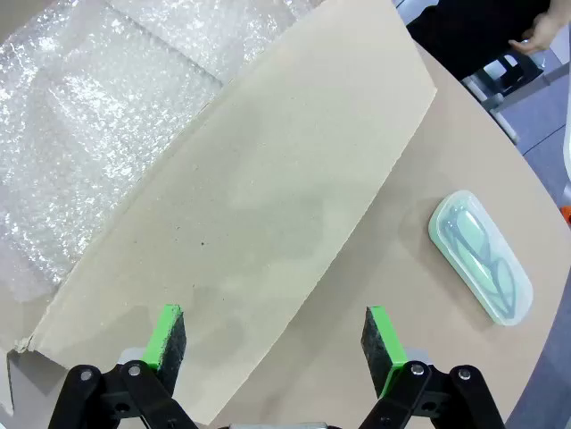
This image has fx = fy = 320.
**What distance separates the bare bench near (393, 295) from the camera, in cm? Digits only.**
26.2

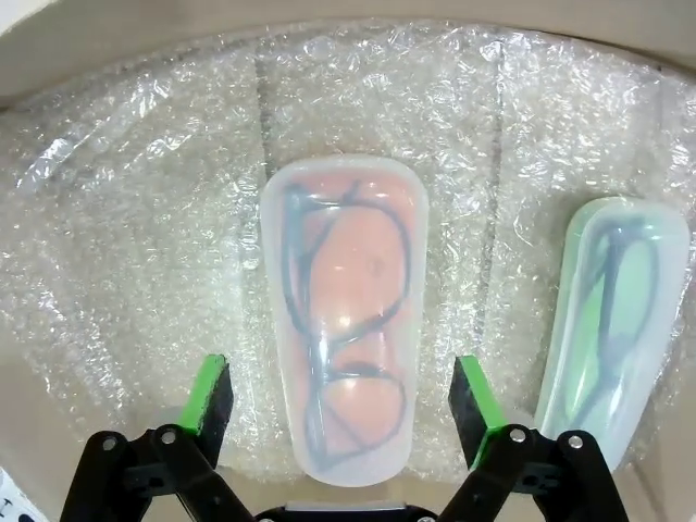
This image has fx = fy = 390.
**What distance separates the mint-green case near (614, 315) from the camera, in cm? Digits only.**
14.5

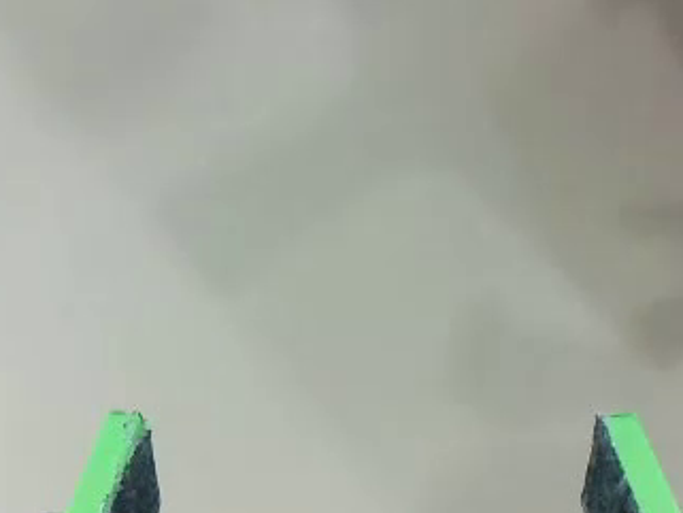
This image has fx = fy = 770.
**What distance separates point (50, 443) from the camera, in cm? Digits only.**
36.4

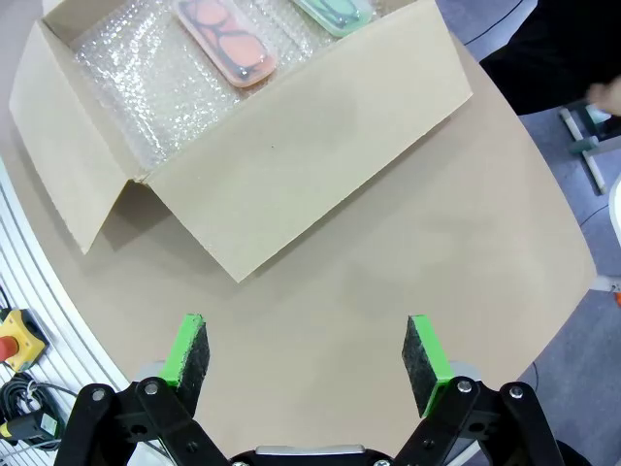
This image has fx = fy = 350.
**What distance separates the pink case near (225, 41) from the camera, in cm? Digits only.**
35.3

